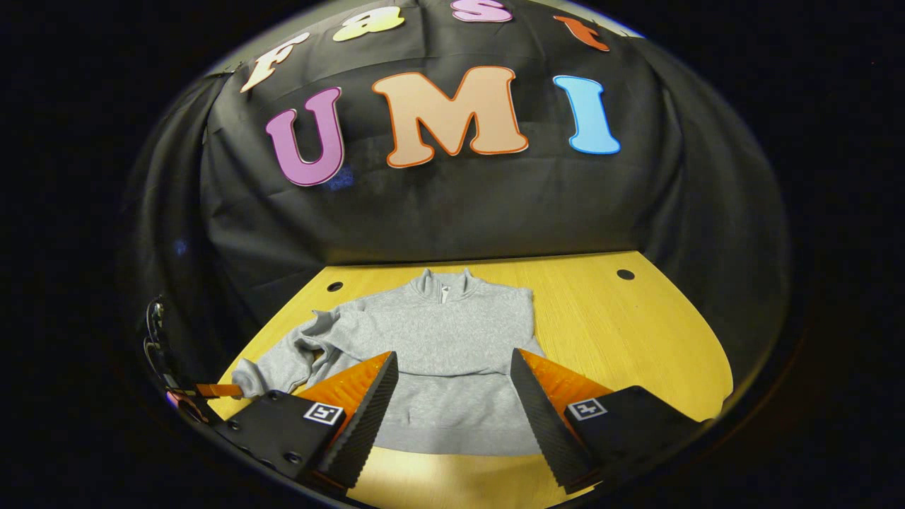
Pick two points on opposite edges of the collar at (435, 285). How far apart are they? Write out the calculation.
Actual span ~ 16.5 cm
Edge pixels: (411, 286), (479, 284)
Apparent span = sqrt((479 - 411)**2 + (286 - 284)**2) = 68 px
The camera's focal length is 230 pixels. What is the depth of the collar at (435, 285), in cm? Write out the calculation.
Depth = focal length * actual span / apparent span = 230 * 16.5 / 68 = 55.8 cm
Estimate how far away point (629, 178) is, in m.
0.49
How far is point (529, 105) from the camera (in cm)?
43.7
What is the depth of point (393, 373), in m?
0.13
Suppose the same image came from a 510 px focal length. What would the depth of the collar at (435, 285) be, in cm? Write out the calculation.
Depth = focal length * actual span / apparent span = 510 * 16.5 / 68 = 123.8 cm
